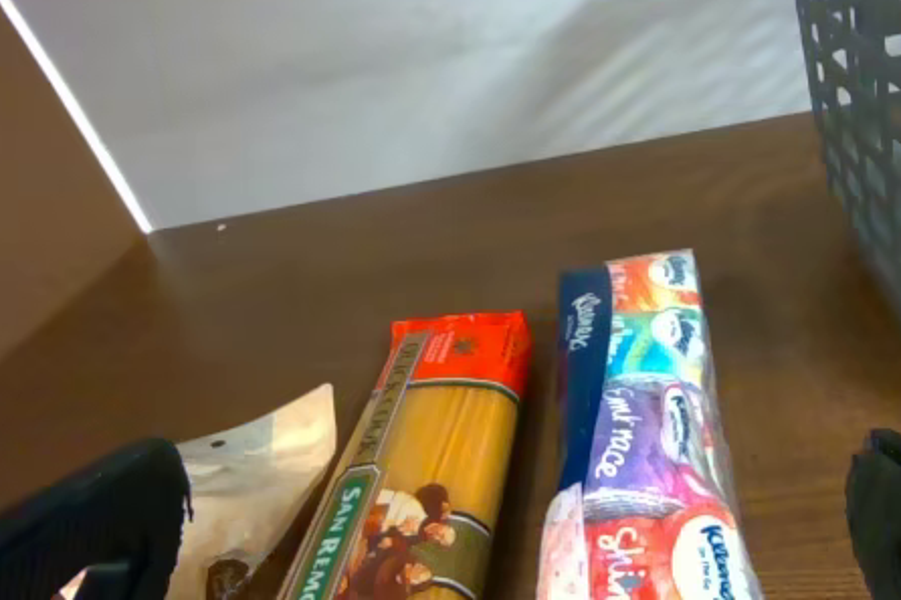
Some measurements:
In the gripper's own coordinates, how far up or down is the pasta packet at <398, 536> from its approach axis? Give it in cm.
Shift 14.9 cm down.
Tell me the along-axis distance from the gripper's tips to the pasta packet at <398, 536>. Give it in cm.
Estimated 11.1 cm.
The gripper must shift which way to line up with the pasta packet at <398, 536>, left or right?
Left.
